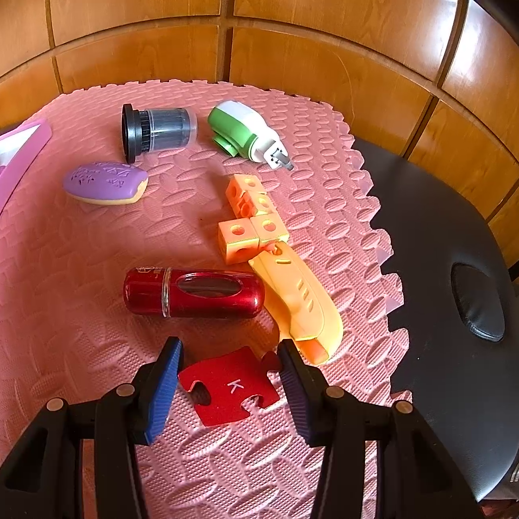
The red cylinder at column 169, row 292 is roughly 2 cm across.
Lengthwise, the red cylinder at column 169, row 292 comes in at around 7 cm.
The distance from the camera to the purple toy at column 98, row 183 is 15 cm.
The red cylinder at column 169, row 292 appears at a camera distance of 11 cm.
